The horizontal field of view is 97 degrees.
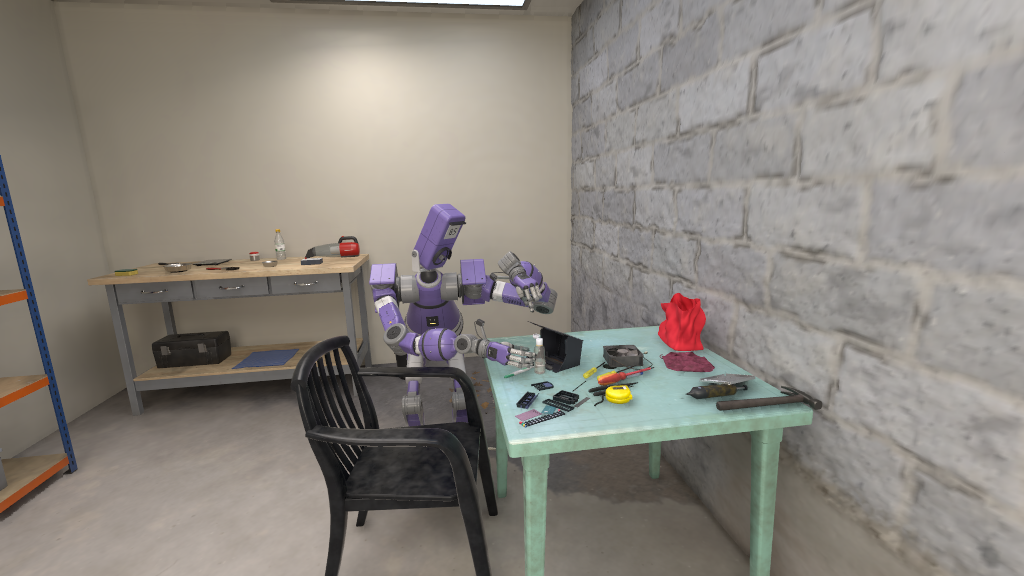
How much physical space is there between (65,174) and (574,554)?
3748mm

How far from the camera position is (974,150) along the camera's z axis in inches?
34.98

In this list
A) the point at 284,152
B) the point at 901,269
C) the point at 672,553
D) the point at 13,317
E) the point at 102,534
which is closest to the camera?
the point at 901,269

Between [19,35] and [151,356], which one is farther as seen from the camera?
[151,356]

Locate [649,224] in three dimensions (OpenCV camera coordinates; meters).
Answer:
(0.694, -0.321, 2.299)

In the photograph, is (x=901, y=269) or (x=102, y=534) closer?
(x=901, y=269)

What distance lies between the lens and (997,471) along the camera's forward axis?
0.88 meters

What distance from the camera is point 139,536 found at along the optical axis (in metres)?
1.85

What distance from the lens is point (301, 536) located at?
182.6 centimetres

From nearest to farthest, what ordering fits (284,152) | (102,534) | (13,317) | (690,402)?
(690,402), (102,534), (13,317), (284,152)

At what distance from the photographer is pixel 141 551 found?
177.1 cm

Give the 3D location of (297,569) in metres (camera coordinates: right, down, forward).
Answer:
(-0.784, 1.029, 1.664)

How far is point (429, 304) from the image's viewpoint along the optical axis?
1959 millimetres

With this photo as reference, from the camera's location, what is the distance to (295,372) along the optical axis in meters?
1.35

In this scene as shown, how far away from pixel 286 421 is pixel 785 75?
9.792ft

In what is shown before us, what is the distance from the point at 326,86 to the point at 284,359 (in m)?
1.94

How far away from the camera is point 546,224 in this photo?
367.3 centimetres

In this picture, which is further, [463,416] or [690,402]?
[463,416]

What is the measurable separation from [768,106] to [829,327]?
0.71m

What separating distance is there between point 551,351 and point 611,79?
182.5cm

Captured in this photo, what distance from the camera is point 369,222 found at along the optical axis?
3462mm

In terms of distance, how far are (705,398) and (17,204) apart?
367.4 cm

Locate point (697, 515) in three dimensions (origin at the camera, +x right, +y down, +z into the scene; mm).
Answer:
(767, 940, 1882)
